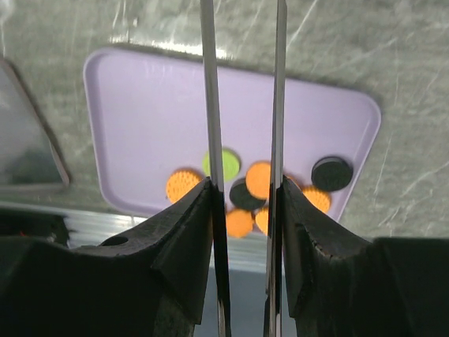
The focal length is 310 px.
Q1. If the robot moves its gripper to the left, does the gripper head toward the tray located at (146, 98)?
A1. Yes.

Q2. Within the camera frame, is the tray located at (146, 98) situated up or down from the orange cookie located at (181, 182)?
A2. Up.

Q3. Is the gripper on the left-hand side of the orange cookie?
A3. No.

